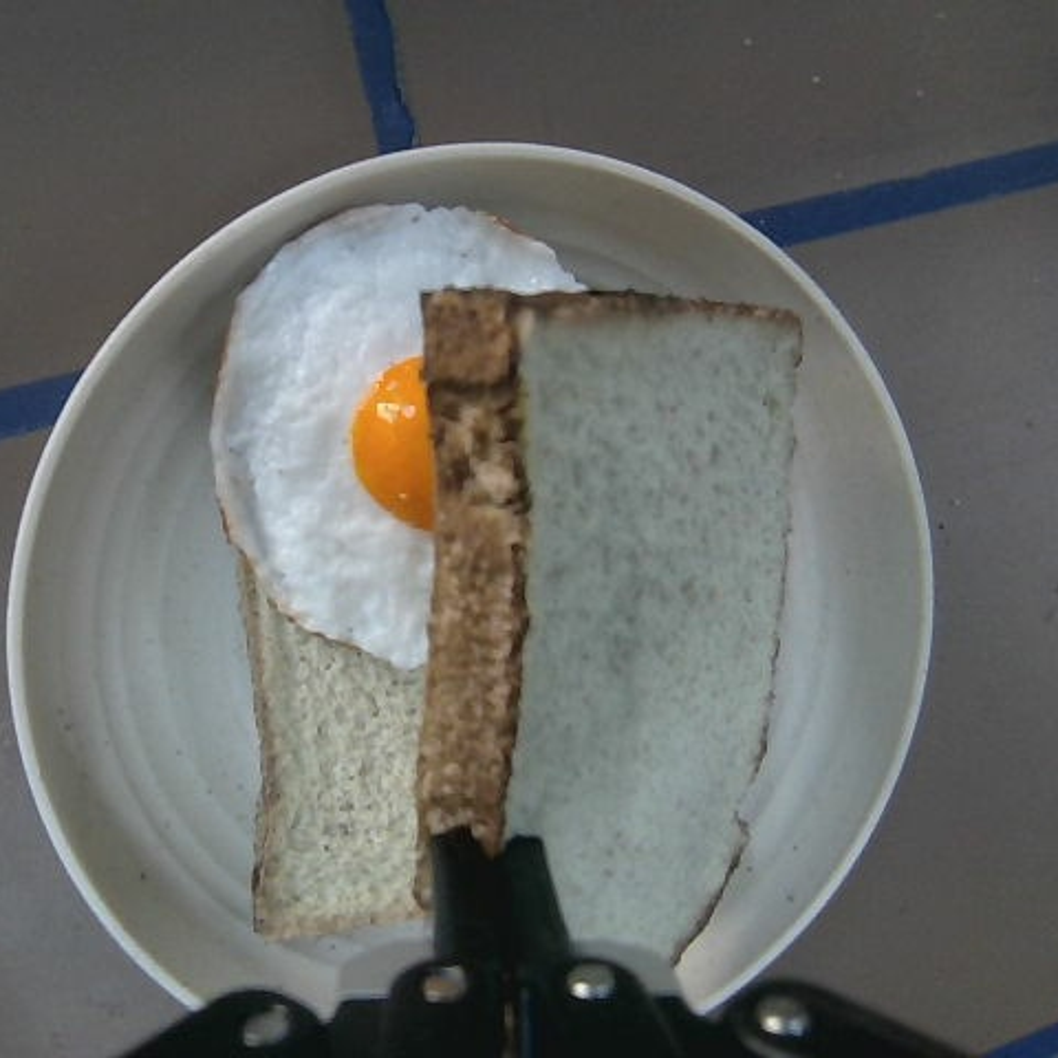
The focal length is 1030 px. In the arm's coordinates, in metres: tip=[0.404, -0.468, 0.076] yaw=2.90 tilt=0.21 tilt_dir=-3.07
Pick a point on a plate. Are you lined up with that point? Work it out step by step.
Plate: at (128, 671)
Spot straight below the gripper: (412, 791)
Error right in the image ≈ -0.057 m
Error up in the image ≈ 0.028 m
Image right, in the arm's axes = (cos(yaw), sin(yaw)) = (cos(2.90), sin(2.90)) = (-0.971, 0.239)
Image up, in the arm's axes = (-sin(yaw), cos(yaw)) = (-0.239, -0.971)
Move = error right × image right + error up × image up = -0.057 × (-0.971, 0.239) + 0.028 × (-0.239, -0.971) = (0.049, -0.041) m
Goal = tip + move = (0.404, -0.468) + (0.049, -0.041) = (0.453, -0.509) m
Distance to move = √(0.049² + (-0.041)²) = 0.064 m
Lined up (within 0.02 m)? 0.064 ≥ 0.02, so no
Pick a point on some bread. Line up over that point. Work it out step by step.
Bread: at (613, 428)
Spot straight below the gripper: (412, 791)
Error right in the image ≈ 0.017 m
Error up in the image ≈ 0.072 m
Image right, in the arm's axes = (cos(yaw), sin(yaw)) = (cos(2.90), sin(2.90)) = (-0.971, 0.239)
Image up, in the arm's axes = (-sin(yaw), cos(yaw)) = (-0.239, -0.971)
Move = error right × image right + error up × image up = 0.017 × (-0.971, 0.239) + 0.072 × (-0.239, -0.971) = (-0.034, -0.066) m
Goal = tip + move = (0.404, -0.468) + (-0.034, -0.066) = (0.370, -0.534) m
Distance to move = √((-0.034)² + (-0.066)²) = 0.074 m
Lined up before moving (within 0.02 m)? 0.074 ≥ 0.02, so no
